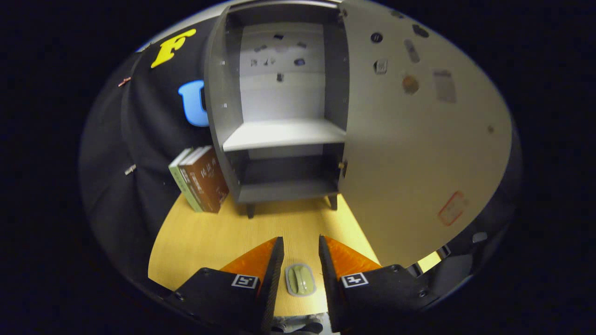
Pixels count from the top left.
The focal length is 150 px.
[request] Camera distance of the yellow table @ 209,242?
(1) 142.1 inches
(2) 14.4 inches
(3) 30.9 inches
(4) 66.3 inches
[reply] (2)
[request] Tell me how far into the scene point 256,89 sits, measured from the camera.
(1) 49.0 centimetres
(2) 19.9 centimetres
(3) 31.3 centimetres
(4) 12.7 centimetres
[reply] (1)
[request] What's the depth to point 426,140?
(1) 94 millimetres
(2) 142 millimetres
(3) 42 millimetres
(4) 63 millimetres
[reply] (2)
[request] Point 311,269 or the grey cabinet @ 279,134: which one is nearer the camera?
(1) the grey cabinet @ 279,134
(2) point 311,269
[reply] (2)
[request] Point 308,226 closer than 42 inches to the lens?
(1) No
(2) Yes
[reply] (2)
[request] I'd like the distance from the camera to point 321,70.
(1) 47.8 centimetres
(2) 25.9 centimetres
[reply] (1)
